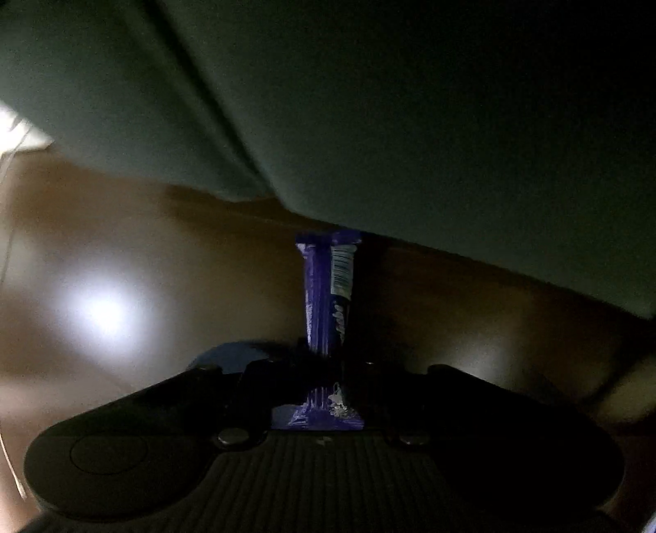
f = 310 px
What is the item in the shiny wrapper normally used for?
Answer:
It looks like a snack bar, which is normally eaten as a treat.
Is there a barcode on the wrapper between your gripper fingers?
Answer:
Yes, a barcode is printed near one end of the wrapper.
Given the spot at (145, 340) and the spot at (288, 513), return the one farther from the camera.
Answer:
the spot at (145, 340)
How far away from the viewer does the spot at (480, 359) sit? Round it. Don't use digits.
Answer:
fifteen centimetres
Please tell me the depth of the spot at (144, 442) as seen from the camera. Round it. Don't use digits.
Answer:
five centimetres
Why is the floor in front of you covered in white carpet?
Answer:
The floor isn't covered in white carpet; it is a bare, shiny brown surface.
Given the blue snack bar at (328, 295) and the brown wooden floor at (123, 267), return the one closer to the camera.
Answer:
the blue snack bar
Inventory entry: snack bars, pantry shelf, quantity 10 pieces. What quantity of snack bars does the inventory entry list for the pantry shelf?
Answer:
The entry lists 10 pieces.
